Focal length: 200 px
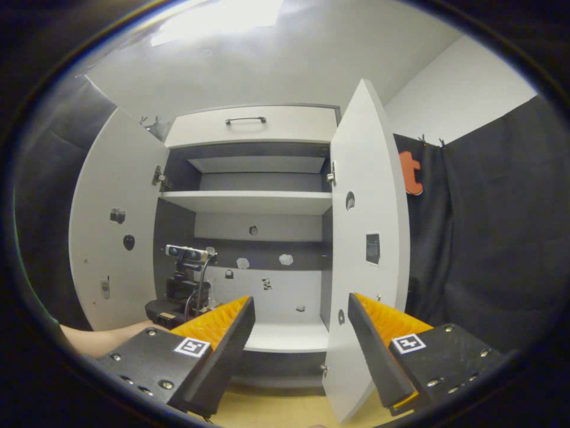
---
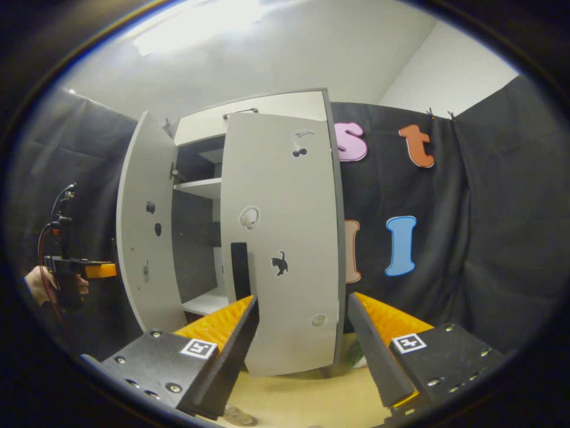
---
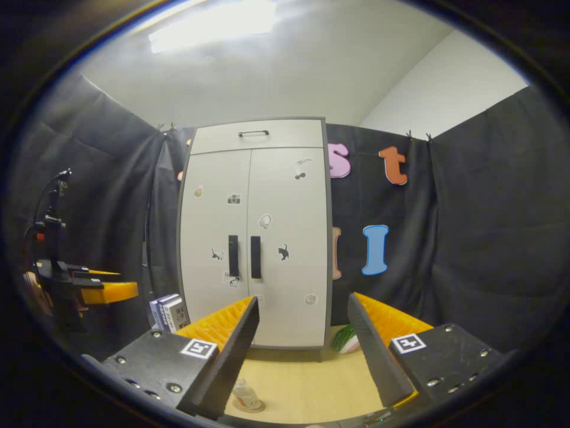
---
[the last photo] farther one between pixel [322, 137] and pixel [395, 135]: Pixel [395, 135].
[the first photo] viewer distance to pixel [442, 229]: 29.8 in.
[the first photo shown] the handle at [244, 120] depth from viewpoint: 18.3 in.
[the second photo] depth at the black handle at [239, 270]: 13.8 in.
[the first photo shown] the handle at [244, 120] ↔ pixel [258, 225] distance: 15.9 in.
